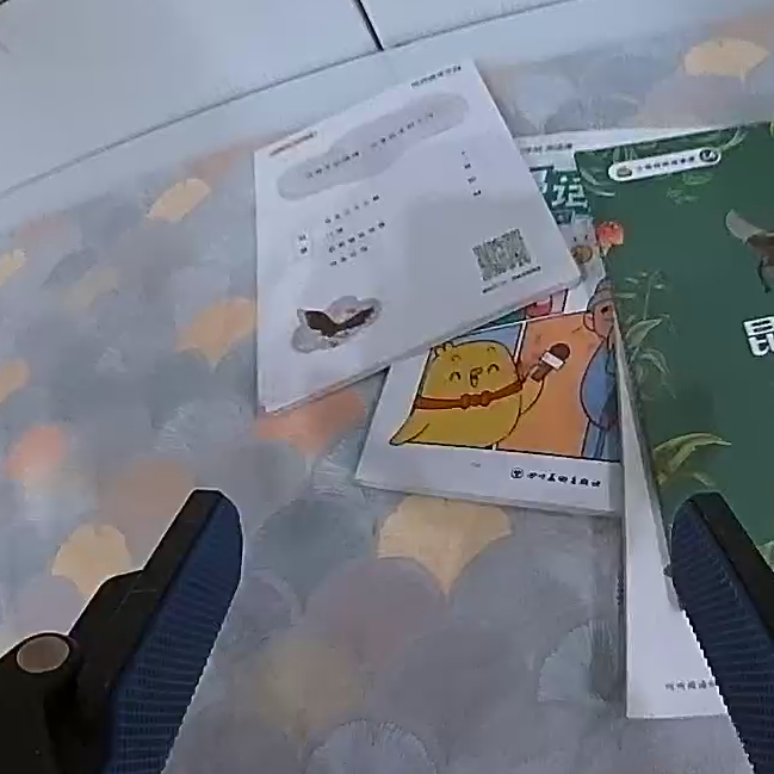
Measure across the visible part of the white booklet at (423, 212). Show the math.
Physical span: about 16.4 cm
Opposite edges: (258, 286), (526, 167)
Span in the image = sqrt((526 - 258)^2 + (286 - 167)^2) = 293 px
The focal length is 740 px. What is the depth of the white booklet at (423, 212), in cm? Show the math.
Distance = focal length * physical span / span in the image = 740 * 16.4 / 293 = 41.4 cm
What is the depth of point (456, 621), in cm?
26.8
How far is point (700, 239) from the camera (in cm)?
31.2
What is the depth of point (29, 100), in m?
0.535
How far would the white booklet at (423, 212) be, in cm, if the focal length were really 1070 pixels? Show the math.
Distance = focal length * physical span / span in the image = 1070 * 16.4 / 293 = 59.9 cm
